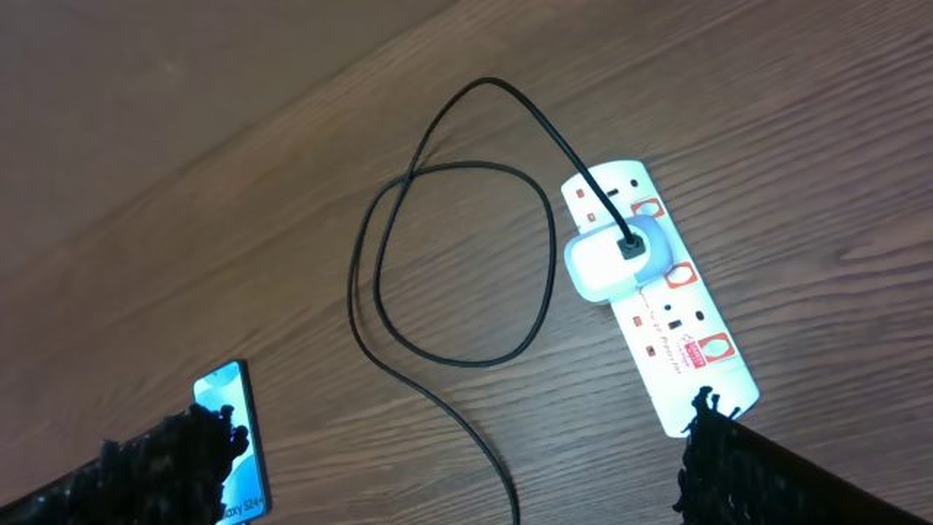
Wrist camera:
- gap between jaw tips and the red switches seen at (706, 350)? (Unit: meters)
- 0.277 m
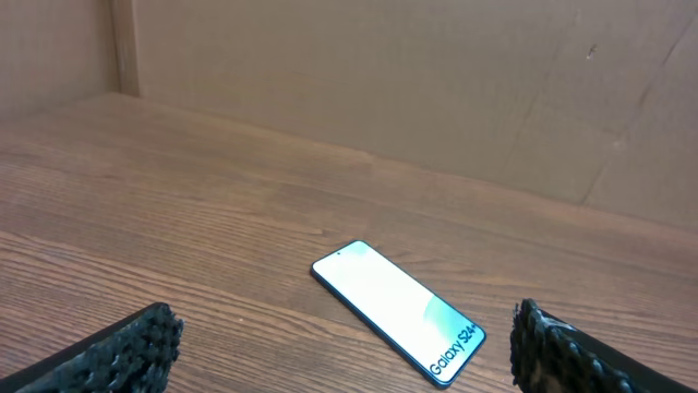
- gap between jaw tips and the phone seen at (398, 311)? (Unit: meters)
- 0.231 m
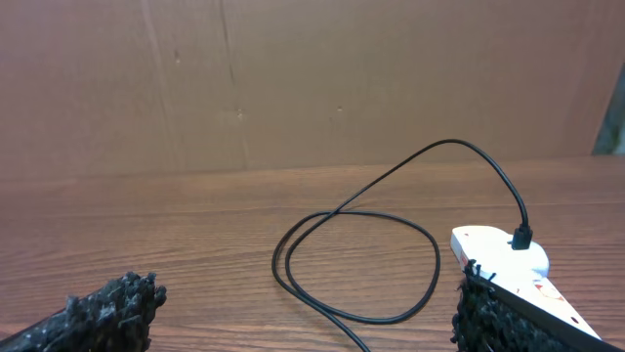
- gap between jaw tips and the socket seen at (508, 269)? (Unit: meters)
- 0.261 m
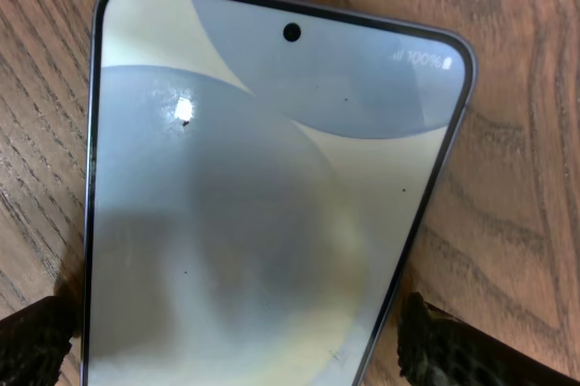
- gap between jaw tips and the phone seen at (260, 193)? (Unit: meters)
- 0.037 m
